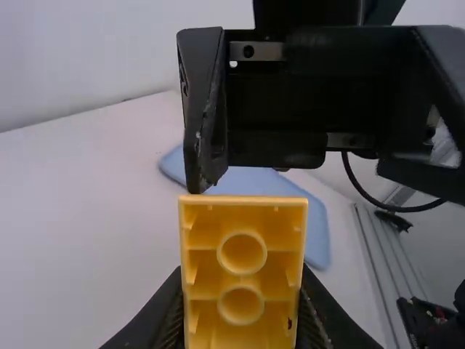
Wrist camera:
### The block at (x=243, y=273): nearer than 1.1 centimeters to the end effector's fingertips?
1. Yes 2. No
2

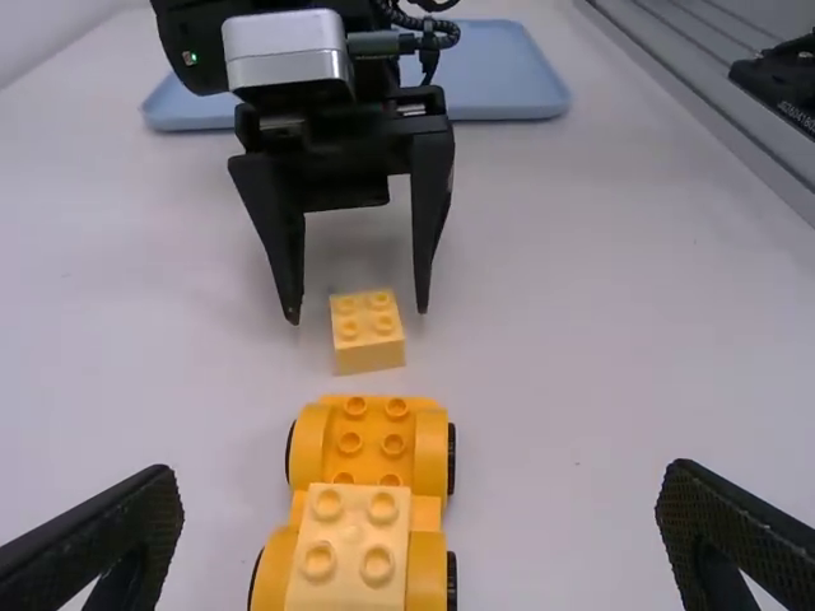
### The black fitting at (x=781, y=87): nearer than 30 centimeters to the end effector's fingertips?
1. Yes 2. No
2

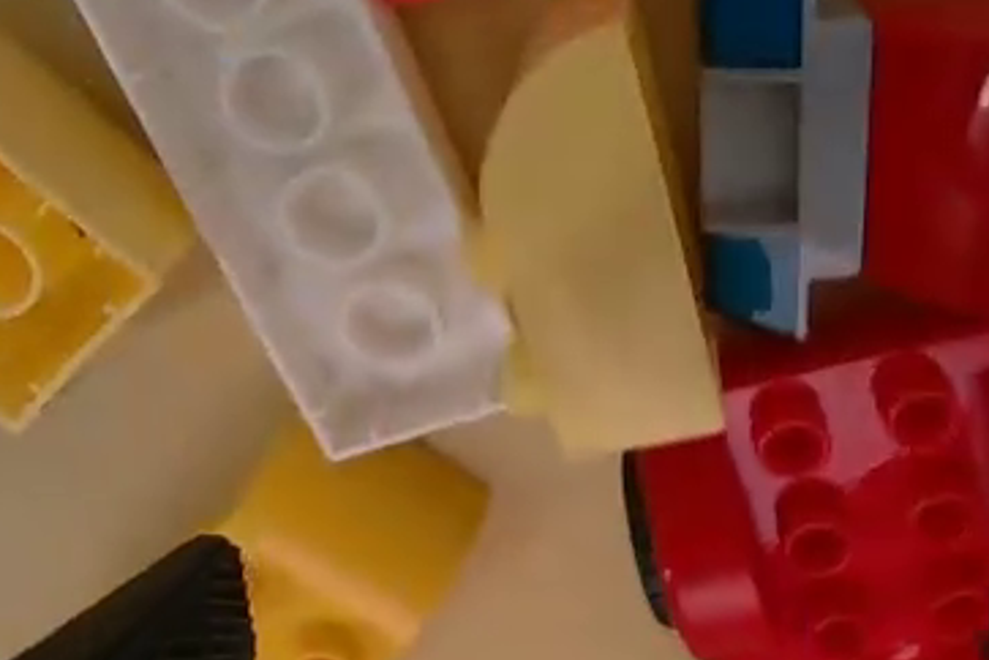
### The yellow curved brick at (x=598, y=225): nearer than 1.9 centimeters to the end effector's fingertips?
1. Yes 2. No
2

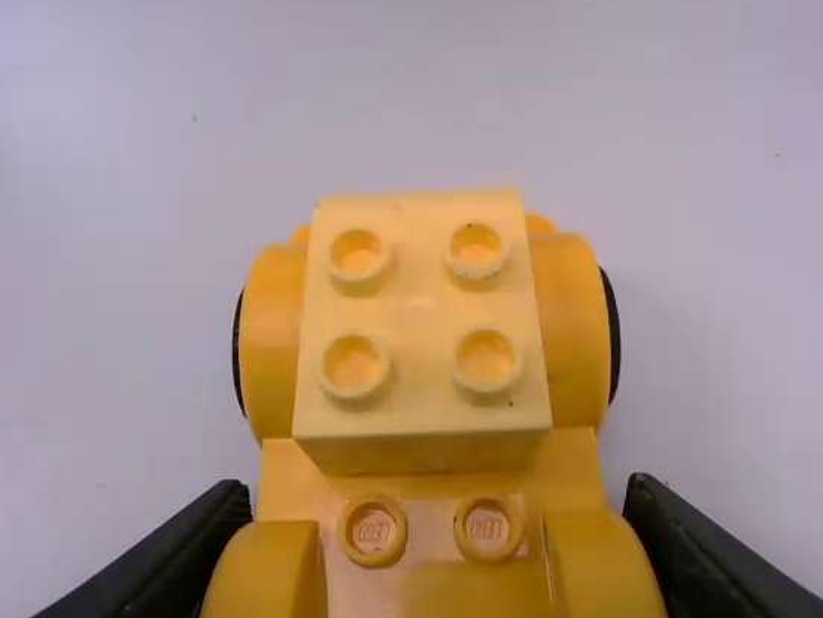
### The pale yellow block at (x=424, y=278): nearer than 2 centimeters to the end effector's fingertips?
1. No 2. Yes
1

